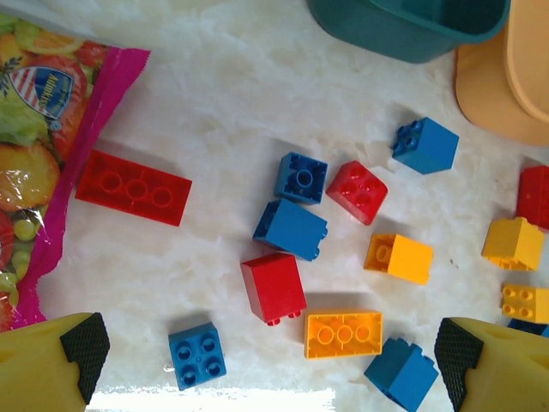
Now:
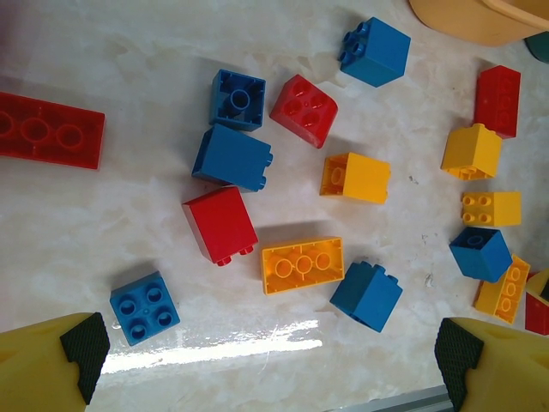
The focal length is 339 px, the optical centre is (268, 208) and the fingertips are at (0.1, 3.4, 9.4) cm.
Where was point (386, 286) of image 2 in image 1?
[422, 367]
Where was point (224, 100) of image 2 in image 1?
[289, 176]
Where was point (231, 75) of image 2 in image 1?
[299, 157]
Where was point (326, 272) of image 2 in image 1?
[364, 344]
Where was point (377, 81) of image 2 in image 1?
[425, 169]
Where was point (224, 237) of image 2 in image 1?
[277, 299]
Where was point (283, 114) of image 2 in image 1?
[339, 193]
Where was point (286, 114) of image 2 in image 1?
[341, 193]
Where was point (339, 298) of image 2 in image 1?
[374, 372]
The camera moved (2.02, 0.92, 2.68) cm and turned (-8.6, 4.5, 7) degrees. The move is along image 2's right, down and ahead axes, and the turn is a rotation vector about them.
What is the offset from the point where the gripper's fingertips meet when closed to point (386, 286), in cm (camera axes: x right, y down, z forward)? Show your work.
Match in image 1: (422, 367)
Lens distortion: small, but the shift is too small to rely on once the turn is undone
Depth by eye: about 25.5 cm
Right of the camera = (x - centre x) * depth / focal length = (386 - 268) * 25.5 / 339 = 8.9 cm
Down from the camera = (y - centre y) * depth / focal length = (286 - 208) * 25.5 / 339 = 5.9 cm
Offset = (right, down, depth) - fingertips = (8.9, 5.9, 25.5) - (0.1, 3.4, 9.4) = (8.8, 2.5, 16.1) cm
Between the fingers? no
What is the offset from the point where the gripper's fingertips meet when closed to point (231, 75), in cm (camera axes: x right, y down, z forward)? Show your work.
Match in image 1: (299, 157)
Lens distortion: small
With the camera's turn undone = (299, 157) rotated by (8.6, -4.5, -7) degrees = (263, 102)
Shift in x = 263 - 231 = 32 px
Pixels from centre = 263 - 268 = -5 px
Depth = (focal length * move right - pixels from centre * move ahead) / shift = (339 * 2.02 - (-5) * 2.68) / 32 = (684.78 - (-13.4)) / 32 = 698.18 / 32 = 21.8 cm
Right of the camera = (x - centre x) * depth / focal length = (231 - 268) * 21.8 / 339 = -2.4 cm
Down from the camera = (y - centre y) * depth / focal length = (75 - 208) * 21.8 / 339 = -8.6 cm
Offset = (right, down, depth) - fingertips = (-2.4, -8.6, 21.8) - (0.1, 3.4, 9.4) = (-2.5, -12.0, 12.4) cm
Between the fingers? no
